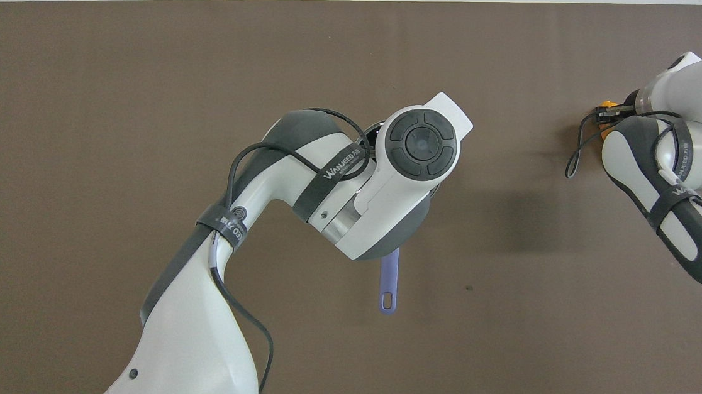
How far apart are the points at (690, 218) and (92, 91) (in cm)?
106.5
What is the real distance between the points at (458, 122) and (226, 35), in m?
0.61
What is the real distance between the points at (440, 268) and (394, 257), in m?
0.14
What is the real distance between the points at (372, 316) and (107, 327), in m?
0.50
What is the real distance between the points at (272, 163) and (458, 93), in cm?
55.8
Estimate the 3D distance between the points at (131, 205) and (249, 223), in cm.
59.2
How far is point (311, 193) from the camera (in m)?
0.43
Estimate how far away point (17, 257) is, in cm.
84.8
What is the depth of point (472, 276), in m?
0.85
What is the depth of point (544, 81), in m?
0.91
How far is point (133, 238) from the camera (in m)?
0.85
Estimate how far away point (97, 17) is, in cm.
92.7
